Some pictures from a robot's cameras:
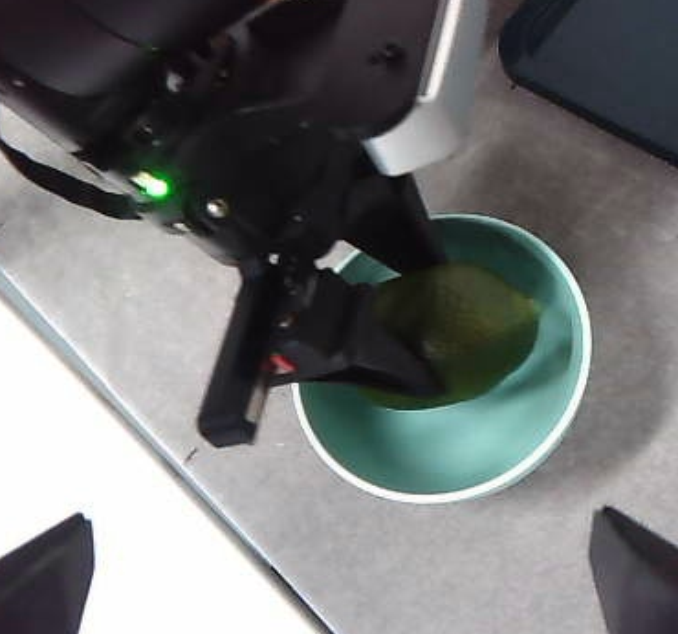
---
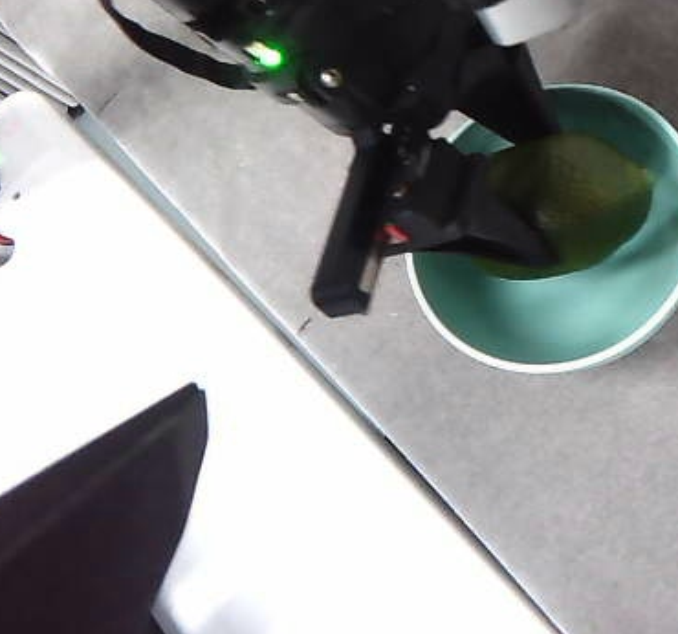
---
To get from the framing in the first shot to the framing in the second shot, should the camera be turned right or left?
Left
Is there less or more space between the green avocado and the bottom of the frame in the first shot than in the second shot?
Less
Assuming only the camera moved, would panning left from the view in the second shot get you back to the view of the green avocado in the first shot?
No
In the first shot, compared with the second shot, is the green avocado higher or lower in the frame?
Lower
